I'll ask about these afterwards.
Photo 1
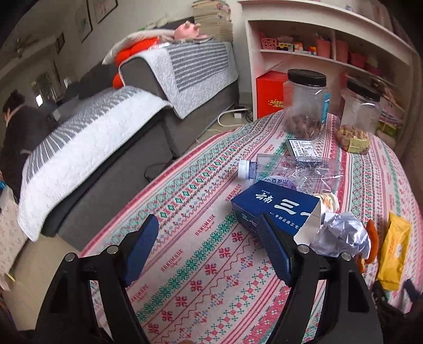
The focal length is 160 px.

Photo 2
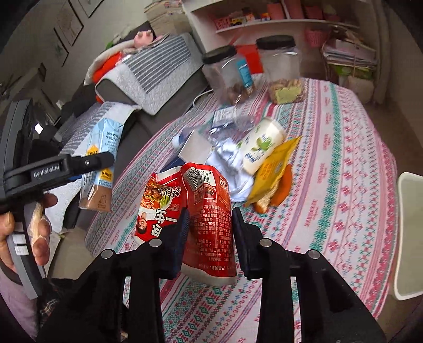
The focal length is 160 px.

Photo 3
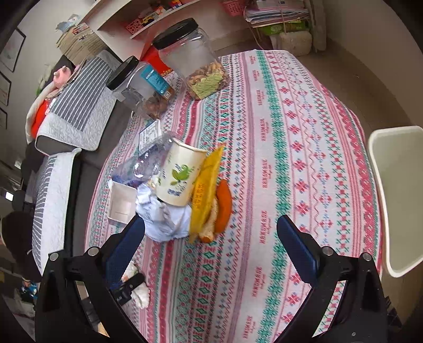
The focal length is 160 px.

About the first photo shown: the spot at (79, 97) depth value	175.9 cm
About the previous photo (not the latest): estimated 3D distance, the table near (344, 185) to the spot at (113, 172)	32.6 cm
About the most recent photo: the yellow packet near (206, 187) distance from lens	19.3 cm
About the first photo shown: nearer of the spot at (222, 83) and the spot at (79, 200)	The spot at (79, 200)
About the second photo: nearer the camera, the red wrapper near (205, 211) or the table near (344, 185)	The red wrapper
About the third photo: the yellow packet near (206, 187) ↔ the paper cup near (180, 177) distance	3.4 cm
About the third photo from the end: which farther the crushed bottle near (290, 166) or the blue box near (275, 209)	The crushed bottle
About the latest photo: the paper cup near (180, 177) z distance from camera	19.3 cm
